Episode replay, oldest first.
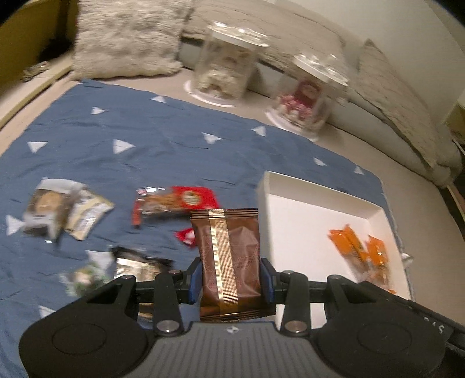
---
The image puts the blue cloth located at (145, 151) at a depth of 36.1 centimetres.
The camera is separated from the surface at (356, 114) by 75.9 centimetres.
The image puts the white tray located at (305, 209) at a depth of 41.3 centimetres.
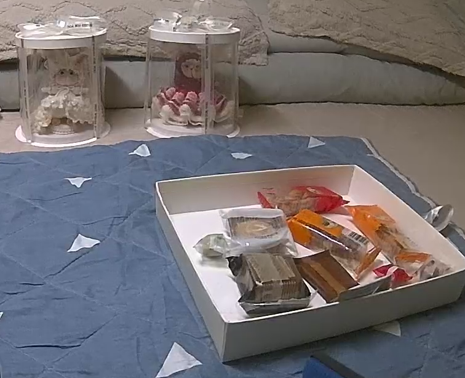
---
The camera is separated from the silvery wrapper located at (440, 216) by 66.8 centimetres.
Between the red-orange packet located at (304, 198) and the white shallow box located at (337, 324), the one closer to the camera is the white shallow box.
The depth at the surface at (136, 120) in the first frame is 39.5 centimetres.
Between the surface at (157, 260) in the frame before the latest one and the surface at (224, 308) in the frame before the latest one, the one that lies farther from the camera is the surface at (157, 260) in the frame before the latest one.
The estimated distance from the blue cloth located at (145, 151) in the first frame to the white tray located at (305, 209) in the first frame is 32.3 centimetres.
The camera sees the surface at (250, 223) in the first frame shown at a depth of 14.1 centimetres.
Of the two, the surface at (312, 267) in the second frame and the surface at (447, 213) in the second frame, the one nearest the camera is the surface at (312, 267) in the second frame.
